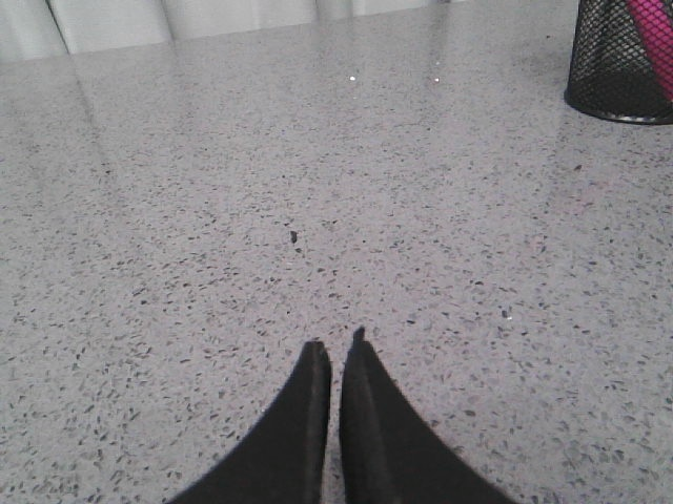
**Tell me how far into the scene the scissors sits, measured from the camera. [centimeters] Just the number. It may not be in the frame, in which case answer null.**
null

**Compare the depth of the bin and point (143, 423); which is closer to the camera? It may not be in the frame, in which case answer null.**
point (143, 423)

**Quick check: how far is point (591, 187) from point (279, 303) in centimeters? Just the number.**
15.8

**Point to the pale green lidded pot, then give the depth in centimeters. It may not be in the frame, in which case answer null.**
null

